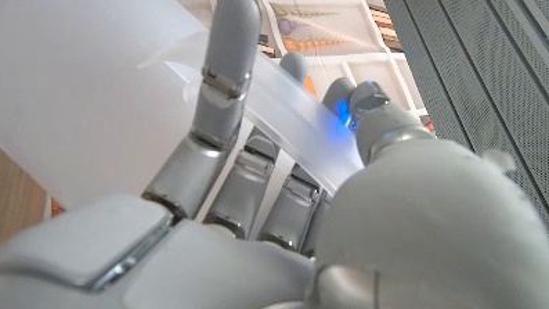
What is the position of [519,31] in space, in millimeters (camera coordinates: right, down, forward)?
(1026, -475, 1230)

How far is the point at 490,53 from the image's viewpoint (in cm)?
136.9

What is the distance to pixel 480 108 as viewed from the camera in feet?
4.66

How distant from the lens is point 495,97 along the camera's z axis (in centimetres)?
133.9

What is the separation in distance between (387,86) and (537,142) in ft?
2.75

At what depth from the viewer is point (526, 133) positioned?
1.21 m

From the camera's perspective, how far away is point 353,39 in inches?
34.34

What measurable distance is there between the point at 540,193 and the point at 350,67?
99.6cm

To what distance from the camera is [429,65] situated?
1754 mm

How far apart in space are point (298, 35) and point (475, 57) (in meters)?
1.11

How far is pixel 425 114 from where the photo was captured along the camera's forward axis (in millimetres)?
805

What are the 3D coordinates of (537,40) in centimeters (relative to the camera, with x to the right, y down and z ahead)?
(104.7, -41.7, 116.3)

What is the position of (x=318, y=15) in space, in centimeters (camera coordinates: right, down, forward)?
(13.0, -36.3, 88.7)

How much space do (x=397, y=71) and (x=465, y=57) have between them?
932 mm

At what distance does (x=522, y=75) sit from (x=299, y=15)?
102.5cm

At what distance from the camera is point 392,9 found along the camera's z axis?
2102 mm

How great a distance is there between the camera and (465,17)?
1504 mm

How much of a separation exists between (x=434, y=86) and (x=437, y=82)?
27mm
